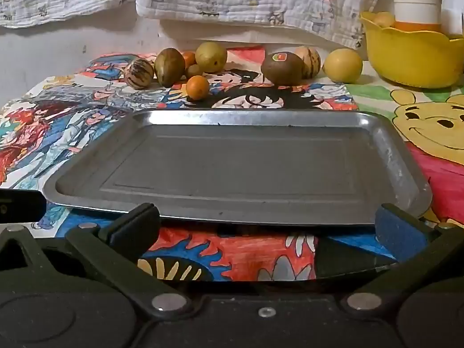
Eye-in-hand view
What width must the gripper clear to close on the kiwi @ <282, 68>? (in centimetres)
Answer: Probably around 6.6 centimetres.
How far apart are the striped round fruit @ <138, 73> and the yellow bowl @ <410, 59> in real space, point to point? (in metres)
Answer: It comes to 0.407 metres.
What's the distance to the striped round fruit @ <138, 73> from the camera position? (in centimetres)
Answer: Close to 47.3 centimetres.
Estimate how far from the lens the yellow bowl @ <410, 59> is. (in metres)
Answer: 0.454 metres from the camera.
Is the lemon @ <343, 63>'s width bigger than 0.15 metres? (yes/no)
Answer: no
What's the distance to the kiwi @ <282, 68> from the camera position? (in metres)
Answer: 0.488 metres, roughly.
